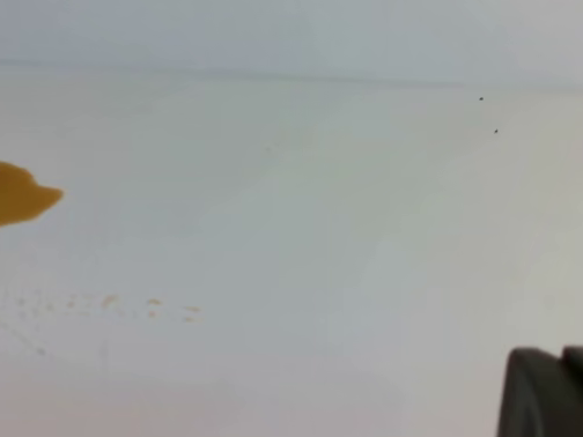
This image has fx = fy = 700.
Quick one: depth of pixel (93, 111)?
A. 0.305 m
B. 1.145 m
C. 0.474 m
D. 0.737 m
C
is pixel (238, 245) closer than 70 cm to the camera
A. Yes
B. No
A
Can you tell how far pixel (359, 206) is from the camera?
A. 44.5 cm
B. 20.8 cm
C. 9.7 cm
A
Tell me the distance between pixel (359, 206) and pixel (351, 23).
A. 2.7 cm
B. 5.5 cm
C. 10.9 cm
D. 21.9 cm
D
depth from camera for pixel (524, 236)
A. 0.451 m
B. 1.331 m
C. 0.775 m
A
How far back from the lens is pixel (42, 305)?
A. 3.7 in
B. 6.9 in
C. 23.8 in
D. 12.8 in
D
